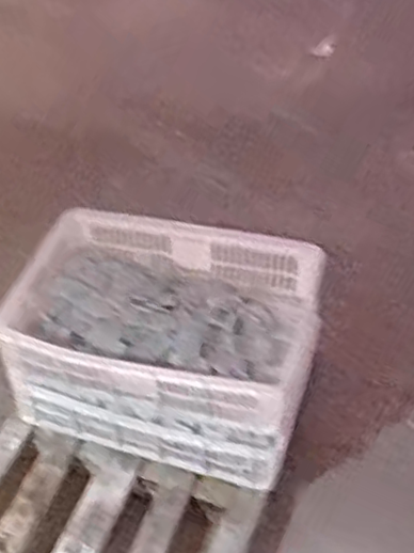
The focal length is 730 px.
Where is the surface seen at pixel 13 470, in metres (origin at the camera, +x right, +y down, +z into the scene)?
(-0.350, 0.352, 1.277)

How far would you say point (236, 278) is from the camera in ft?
4.568

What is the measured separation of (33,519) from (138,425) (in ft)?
0.809

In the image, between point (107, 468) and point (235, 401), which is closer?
point (235, 401)

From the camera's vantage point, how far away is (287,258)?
52.69 inches

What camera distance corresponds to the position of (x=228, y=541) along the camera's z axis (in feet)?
4.116

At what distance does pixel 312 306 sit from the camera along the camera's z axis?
1.403 metres

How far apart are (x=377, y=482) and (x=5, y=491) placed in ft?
2.185

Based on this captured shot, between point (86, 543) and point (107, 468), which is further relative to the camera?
point (107, 468)

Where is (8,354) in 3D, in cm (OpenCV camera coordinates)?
(-34.2, 13.7, 123.0)

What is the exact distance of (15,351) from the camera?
1.215 meters

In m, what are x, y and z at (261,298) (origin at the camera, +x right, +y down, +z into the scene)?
(0.105, 0.047, 1.429)

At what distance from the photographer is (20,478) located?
1.272 metres

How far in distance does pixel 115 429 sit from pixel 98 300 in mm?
232

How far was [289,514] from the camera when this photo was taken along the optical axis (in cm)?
127.0

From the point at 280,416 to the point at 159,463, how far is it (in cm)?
27.7

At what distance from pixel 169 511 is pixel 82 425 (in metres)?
0.223

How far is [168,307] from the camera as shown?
4.267 ft

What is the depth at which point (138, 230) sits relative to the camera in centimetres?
140.6

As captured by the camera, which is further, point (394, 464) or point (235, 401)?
point (394, 464)

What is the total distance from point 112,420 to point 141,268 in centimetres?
28.5
